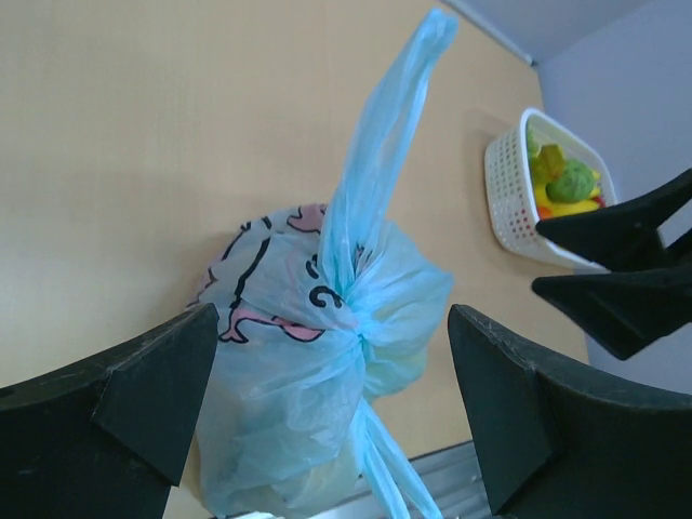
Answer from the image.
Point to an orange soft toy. not in the image
